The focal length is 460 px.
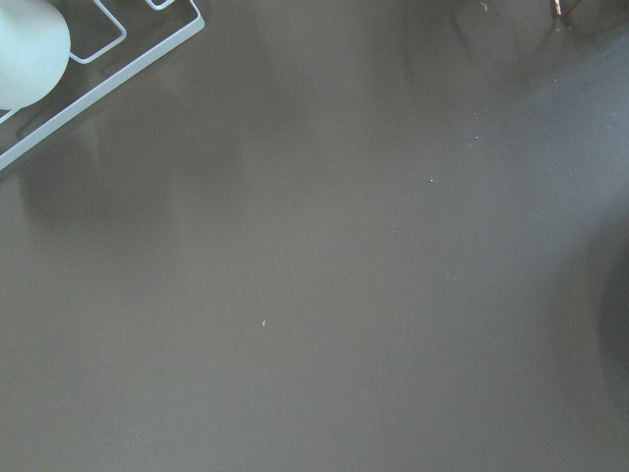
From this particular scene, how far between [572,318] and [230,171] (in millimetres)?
288

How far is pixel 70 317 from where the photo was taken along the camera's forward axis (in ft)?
1.18

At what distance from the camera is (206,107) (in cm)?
36.7

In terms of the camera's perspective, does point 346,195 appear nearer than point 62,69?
No

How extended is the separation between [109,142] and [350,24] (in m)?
0.22

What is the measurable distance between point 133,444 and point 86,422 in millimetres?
41

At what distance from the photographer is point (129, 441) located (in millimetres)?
354

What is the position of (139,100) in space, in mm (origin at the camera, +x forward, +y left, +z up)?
(369, 142, 111)

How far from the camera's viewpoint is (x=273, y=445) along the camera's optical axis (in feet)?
1.15

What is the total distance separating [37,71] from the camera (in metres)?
0.27

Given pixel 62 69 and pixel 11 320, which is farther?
pixel 11 320

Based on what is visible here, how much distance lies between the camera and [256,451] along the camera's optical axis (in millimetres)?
350

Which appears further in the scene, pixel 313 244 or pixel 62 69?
pixel 313 244

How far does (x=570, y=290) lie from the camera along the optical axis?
35.0 cm

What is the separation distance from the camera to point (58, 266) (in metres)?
0.36

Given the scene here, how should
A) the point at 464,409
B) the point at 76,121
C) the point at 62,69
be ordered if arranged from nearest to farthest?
the point at 62,69, the point at 464,409, the point at 76,121

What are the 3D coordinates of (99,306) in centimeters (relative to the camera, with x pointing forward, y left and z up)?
(36.1, 17.0, -5.3)

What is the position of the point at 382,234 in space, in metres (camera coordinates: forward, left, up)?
(0.357, -0.053, 0.003)

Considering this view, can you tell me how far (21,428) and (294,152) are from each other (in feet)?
1.00

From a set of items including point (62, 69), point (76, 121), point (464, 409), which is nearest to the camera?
point (62, 69)

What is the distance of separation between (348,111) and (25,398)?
1.119 ft

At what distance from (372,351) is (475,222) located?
0.13 m

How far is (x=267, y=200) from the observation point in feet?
1.19
